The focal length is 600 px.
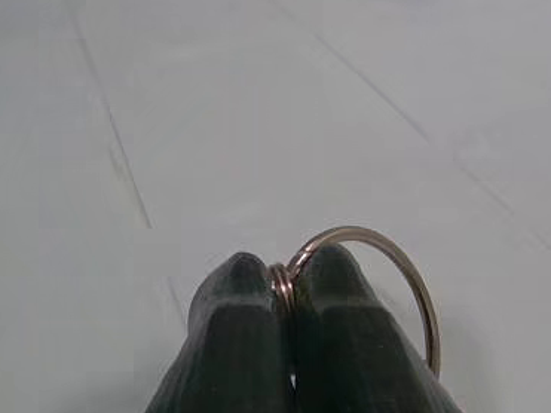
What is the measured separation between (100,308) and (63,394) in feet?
0.083

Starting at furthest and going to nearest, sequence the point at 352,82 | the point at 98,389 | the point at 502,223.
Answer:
the point at 352,82 → the point at 502,223 → the point at 98,389

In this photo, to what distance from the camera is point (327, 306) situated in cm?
7.9

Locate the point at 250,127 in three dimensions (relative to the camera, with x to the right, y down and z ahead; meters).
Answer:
(-0.010, -0.029, 0.224)

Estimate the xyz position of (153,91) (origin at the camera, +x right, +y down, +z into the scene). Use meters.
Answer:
(-0.050, -0.046, 0.246)

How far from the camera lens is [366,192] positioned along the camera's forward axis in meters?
0.191

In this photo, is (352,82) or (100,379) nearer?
(100,379)

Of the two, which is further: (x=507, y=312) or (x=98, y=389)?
(x=507, y=312)

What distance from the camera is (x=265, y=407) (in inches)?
2.46

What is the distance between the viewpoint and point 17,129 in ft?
0.714

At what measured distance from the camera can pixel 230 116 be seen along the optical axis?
0.230 meters

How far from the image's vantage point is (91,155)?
0.205 meters

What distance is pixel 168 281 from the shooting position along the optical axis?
15.4cm

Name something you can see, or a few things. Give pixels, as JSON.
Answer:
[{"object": "key ring", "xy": [377, 285]}]

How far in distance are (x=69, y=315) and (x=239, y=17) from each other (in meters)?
0.216

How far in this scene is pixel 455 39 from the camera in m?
0.296

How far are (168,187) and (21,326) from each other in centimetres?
6.6

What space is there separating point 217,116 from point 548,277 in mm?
126
